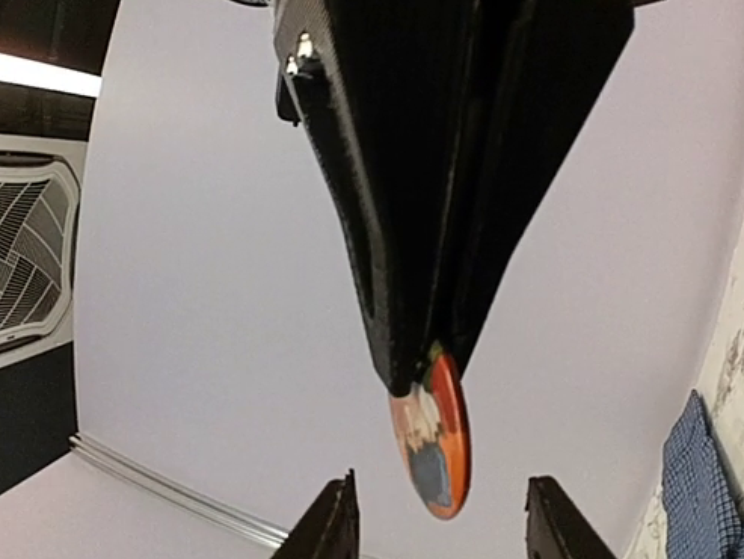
The sideways and vertical offset from the gripper's axis to the thin orange-rimmed disc is 2 mm left and 17 mm up.
